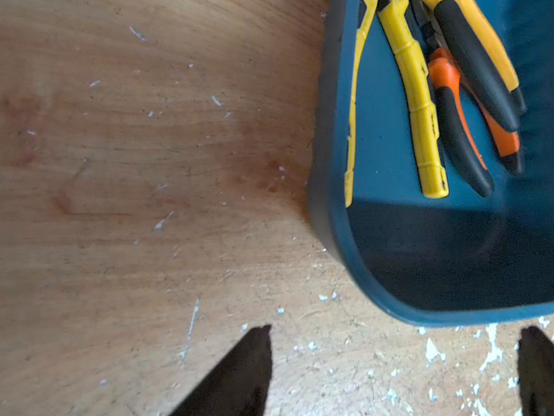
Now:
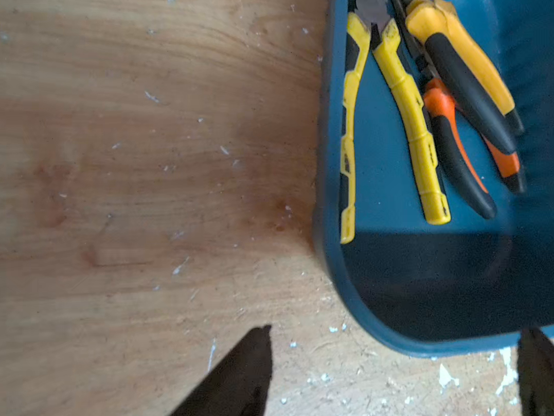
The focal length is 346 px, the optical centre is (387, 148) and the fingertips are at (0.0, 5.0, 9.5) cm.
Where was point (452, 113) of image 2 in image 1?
[457, 85]
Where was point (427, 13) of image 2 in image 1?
out of view
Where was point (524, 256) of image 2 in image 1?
[518, 237]
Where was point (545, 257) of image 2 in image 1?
[538, 240]
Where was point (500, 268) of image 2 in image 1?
[493, 247]
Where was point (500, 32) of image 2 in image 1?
[507, 9]
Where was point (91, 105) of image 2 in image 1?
[67, 36]
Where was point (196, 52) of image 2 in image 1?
out of view
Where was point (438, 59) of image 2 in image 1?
[446, 27]
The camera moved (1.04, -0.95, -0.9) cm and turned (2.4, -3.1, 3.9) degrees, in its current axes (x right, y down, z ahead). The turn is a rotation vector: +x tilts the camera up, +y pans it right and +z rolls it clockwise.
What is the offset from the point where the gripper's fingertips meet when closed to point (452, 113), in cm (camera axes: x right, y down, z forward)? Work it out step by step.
Match in image 1: (457, 85)
Lens distortion: small
Corrected for the turn = (457, 85) rotated by (-2.4, 3.1, -3.9) degrees = (472, 94)
Shift in x = 472 − 452 = 20 px
Pixels from centre = 472 − 387 = 85 px
Depth = (focal length × move right − pixels from centre × move ahead) ÷ shift = (346 × 1.04 − 85 × (-0.9)) ÷ 20 = (359.84 − (-76.5)) ÷ 20 = 436.34 ÷ 20 = 21.8 cm
Right of the camera = (x − centre x) × depth ÷ focal length = (452 − 387) × 21.8 ÷ 346 = 4.1 cm
Down from the camera = (y − centre y) × depth ÷ focal length = (113 − 148) × 21.8 ÷ 346 = -2.2 cm
Offset = (right, down, depth) − fingertips = (4.1, -2.2, 21.8) − (0.0, 5.0, 9.5) = (4.1, -7.2, 12.3) cm
Between the fingers? no
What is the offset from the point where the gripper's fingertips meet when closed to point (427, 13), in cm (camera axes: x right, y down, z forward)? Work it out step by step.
Match in image 1: out of view, so can't triangulate
Depth by eye ≈ 21.3 cm
Right of the camera ≈ 2.5 cm
Down from the camera ≈ -7.8 cm
Offset = (right, down, depth) − fingertips = (2.5, -7.8, 21.3) − (0.0, 5.0, 9.5) = (2.5, -12.8, 11.8) cm
Between the fingers? no
